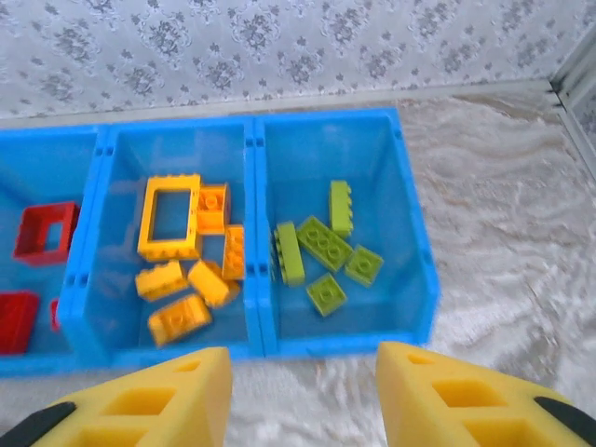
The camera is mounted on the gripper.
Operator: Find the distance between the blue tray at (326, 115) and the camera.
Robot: 15.2 inches
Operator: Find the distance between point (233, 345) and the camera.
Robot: 13.1 inches
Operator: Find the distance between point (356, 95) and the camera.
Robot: 22.3 inches
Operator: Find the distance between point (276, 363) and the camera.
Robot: 14.9 inches
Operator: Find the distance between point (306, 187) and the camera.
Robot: 18.5 inches
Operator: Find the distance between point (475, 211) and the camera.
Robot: 18.1 inches
